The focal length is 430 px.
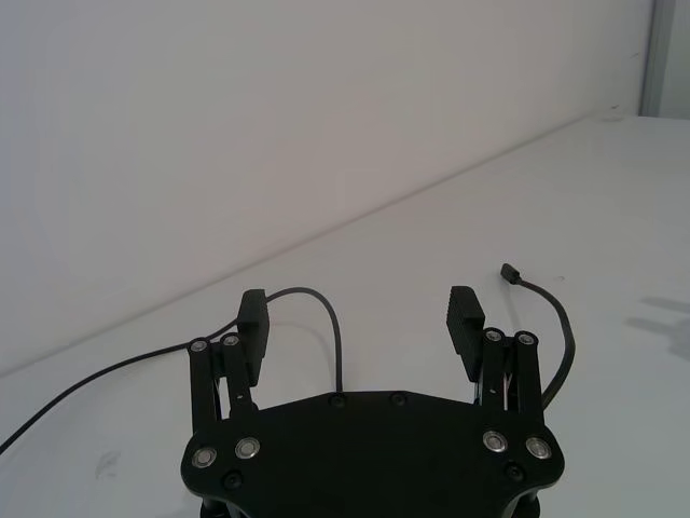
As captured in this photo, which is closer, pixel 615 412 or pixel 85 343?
pixel 615 412

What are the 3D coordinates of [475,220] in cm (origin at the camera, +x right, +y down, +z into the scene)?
(17.9, -5.4, 57.5)

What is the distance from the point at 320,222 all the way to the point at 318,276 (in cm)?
9.0

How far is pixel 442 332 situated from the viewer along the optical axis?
1.302 feet

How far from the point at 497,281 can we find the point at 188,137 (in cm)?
36.1

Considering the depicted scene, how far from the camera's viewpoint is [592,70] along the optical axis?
2.454ft

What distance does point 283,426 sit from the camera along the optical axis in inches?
4.41

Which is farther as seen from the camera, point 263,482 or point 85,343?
point 85,343

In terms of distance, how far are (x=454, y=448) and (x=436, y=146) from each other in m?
0.58

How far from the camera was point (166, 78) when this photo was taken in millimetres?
419

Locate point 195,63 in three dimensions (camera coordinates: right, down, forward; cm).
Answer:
(-15.1, -20.1, 42.9)

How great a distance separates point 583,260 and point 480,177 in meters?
0.27

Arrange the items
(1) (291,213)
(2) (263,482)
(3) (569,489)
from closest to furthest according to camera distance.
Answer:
1. (2) (263,482)
2. (3) (569,489)
3. (1) (291,213)

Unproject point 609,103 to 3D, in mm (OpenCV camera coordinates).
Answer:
(515, -305, 813)

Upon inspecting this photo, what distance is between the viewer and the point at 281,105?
0.49m

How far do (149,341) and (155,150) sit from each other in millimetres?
202

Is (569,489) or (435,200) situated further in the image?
(435,200)

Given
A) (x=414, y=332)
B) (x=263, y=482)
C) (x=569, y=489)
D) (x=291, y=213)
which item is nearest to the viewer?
(x=263, y=482)

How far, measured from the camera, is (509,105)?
683 millimetres

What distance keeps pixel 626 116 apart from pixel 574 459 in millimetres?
821

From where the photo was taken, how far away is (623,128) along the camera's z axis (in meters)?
0.76

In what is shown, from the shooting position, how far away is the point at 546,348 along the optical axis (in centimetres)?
35.3

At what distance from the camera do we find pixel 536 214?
0.56 meters
